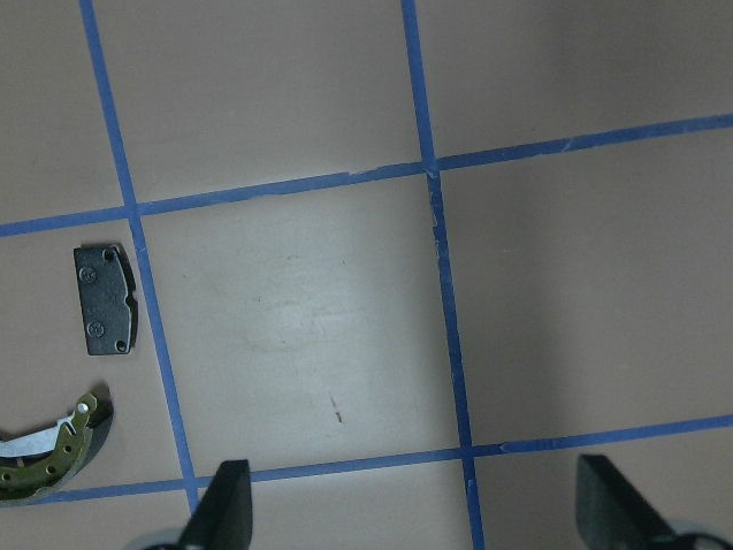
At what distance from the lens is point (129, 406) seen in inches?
18.04

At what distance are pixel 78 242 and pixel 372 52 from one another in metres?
0.279

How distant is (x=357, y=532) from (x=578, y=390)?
226 mm

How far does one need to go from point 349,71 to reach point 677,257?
0.290 metres

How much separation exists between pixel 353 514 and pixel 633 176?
0.361 metres

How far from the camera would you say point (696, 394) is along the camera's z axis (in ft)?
1.414

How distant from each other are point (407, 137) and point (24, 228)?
32.0cm

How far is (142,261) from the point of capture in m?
0.436

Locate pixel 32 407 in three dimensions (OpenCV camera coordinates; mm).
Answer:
(-290, 115, 463)

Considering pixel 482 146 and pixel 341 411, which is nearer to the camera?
pixel 482 146

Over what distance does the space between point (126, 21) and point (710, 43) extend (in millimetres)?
434

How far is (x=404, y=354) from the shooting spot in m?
0.438

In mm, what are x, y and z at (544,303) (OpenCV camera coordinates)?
(142, 22, 425)

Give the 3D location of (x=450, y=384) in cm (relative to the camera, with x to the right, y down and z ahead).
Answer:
(6.9, 9.1, 44.0)

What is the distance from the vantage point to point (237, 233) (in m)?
0.428

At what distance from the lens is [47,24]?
1.342 ft

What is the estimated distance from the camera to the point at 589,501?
13.6cm

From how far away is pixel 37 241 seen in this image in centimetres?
43.8

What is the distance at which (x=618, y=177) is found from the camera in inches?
15.97

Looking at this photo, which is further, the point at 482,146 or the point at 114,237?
the point at 114,237

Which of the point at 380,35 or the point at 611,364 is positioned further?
the point at 611,364
